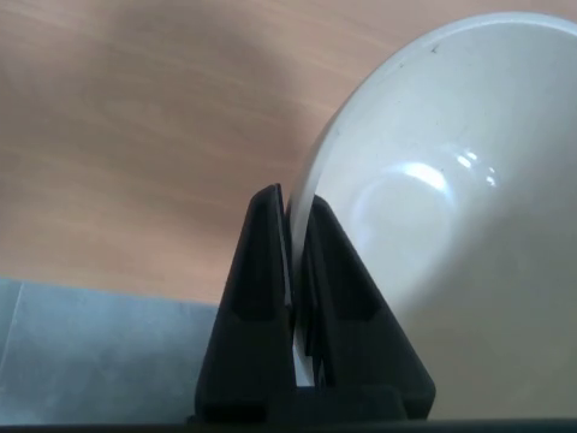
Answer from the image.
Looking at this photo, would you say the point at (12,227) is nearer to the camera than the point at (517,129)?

no

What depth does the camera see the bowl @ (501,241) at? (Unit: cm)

19.4 centimeters

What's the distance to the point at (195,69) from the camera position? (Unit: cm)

26.7 centimeters

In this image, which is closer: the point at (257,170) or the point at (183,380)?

the point at (257,170)

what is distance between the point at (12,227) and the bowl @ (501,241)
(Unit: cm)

26.1 centimeters

